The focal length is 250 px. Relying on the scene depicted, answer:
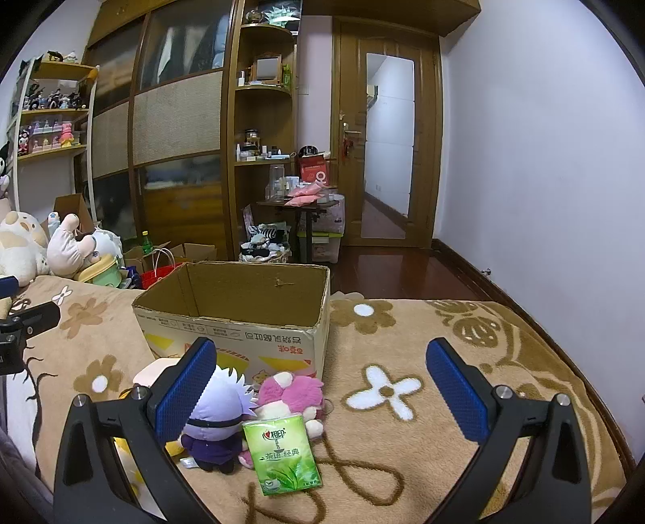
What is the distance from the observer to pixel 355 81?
150.1 centimetres

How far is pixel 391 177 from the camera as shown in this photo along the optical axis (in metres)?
1.863

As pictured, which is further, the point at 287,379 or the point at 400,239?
the point at 400,239

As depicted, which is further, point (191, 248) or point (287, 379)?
point (191, 248)

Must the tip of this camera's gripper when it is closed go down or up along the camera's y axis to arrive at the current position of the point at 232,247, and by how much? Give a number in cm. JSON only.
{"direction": "up", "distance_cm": 15.5}

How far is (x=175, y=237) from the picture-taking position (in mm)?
1414

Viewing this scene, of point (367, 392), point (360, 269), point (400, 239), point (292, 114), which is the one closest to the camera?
point (367, 392)

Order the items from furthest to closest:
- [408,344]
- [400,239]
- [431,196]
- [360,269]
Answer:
1. [400,239]
2. [431,196]
3. [360,269]
4. [408,344]

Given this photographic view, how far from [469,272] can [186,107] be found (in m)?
2.088

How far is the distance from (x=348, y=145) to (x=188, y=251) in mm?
1334

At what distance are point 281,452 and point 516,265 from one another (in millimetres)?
1440

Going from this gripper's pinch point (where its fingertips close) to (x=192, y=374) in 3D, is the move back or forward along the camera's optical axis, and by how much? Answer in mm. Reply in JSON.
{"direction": "back", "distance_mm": 49}

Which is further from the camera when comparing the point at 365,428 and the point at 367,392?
the point at 367,392

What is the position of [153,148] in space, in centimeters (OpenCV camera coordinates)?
(-99.7, -70.5, 110.3)

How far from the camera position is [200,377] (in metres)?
0.086

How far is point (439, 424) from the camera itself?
0.216 m

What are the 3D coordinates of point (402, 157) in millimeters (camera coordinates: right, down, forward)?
(654, -883, 1787)

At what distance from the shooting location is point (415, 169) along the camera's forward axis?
5.901 ft

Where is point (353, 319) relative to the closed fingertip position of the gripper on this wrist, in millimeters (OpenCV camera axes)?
(53, 51, 283)

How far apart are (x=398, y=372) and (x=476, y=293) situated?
142.9cm

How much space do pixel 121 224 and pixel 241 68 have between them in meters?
1.368

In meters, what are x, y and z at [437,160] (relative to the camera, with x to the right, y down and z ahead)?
(0.959, -0.888, 1.759)

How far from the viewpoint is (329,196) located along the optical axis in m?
1.287

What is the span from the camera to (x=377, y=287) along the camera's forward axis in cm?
146.7

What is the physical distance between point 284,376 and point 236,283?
0.633 feet

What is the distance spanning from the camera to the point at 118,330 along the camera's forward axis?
0.347m

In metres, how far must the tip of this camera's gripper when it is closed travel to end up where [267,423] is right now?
0.115
